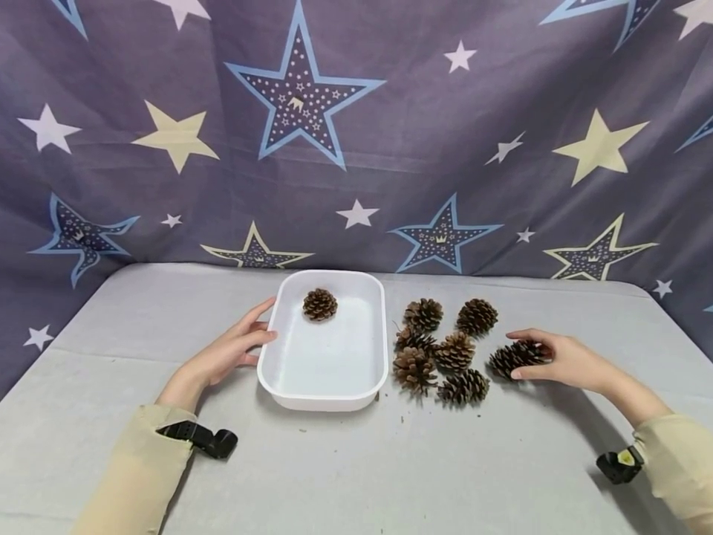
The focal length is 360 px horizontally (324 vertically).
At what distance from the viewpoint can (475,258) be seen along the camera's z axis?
2.176ft

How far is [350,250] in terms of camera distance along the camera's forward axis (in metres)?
0.637

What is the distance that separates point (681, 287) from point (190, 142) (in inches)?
34.05

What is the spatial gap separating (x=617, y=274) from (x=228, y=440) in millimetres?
727

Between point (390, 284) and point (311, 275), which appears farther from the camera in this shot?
point (390, 284)

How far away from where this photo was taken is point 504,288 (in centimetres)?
66.6

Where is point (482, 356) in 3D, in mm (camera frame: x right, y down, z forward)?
(191, 150, 542)

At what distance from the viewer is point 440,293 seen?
66.1cm

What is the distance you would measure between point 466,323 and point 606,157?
1.084ft

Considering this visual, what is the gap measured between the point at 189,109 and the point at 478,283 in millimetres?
566

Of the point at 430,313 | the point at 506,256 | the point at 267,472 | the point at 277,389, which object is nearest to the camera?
the point at 267,472

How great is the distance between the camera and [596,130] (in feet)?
1.650

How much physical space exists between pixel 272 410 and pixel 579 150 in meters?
0.587

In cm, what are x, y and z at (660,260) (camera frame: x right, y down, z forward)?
(55.6, -1.5, 65.2)

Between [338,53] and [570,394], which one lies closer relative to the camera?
[338,53]

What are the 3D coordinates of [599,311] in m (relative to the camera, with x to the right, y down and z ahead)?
(0.415, 0.084, 0.610)

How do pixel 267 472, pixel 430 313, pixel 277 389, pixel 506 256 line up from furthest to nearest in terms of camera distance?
1. pixel 506 256
2. pixel 430 313
3. pixel 277 389
4. pixel 267 472

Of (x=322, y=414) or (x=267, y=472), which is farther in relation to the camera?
(x=322, y=414)

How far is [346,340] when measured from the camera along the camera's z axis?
0.556 metres

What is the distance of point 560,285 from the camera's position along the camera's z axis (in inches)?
26.60

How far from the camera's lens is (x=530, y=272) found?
26.92 inches

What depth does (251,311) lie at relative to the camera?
1.661 feet

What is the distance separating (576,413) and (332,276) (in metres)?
0.410
